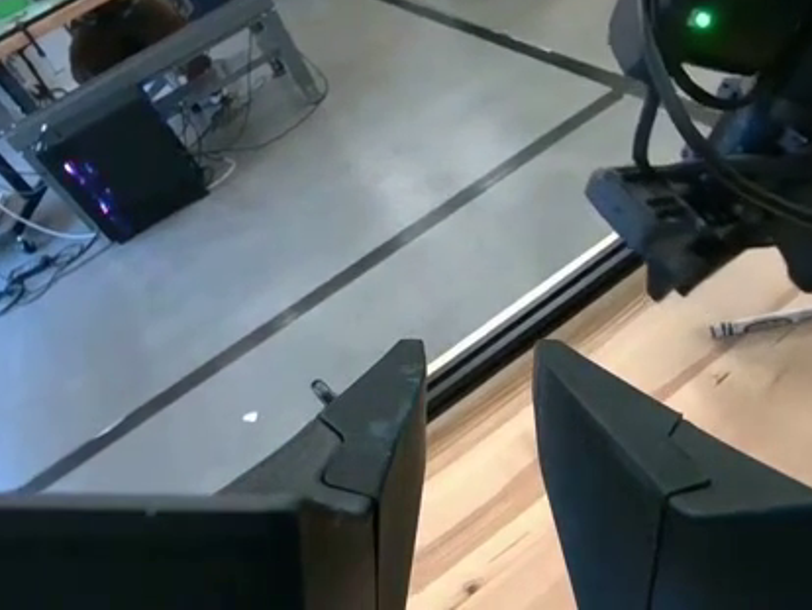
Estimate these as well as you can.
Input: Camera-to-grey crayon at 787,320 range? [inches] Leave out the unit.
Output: 16.1
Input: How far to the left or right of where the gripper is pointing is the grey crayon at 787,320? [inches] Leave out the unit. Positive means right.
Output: +8.8
